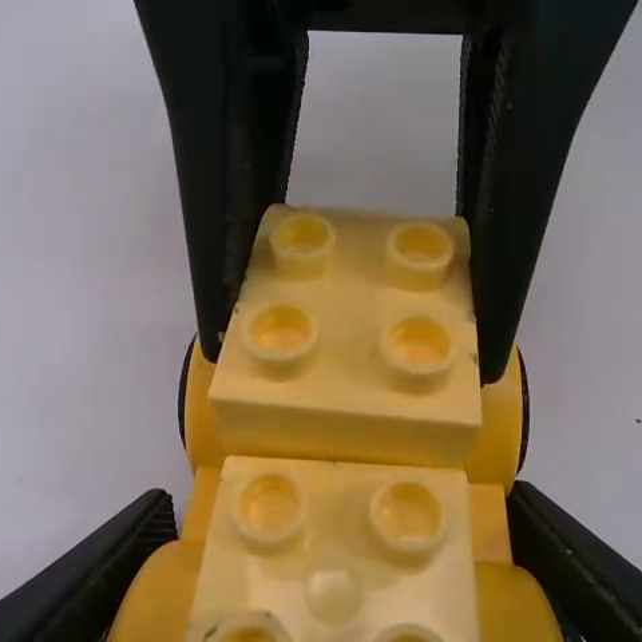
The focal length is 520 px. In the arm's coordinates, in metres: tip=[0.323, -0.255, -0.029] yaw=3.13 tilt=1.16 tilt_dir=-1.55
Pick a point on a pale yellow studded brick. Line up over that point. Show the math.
Pale yellow studded brick: pixel (329, 549)
Going straight down, the gripper lands at: (336, 515)
Offset right in the image ≈ 0.001 m
Offset up in the image ≈ -0.015 m
Image right, in the arm's axes = (cos(yaw), sin(yaw)) = (cos(3.13), sin(3.13)) = (-1.000, 0.012)
Image up, in the arm's axes = (-sin(yaw), cos(yaw)) = (-0.012, -1.000)
Move = offset right × image right + offset up × image up = 0.001 × (-1.000, 0.012) + (-0.015) × (-0.012, -1.000) = (-0.001, 0.015) m
New position = tip + move = (0.323, -0.255) + (-0.001, 0.015) = (0.322, -0.240) m
Distance to move = √((-0.001)² + 0.015²) = 0.015 m
Lined up before the move (within 0.02 m)? 0.015 < 0.02, so yes
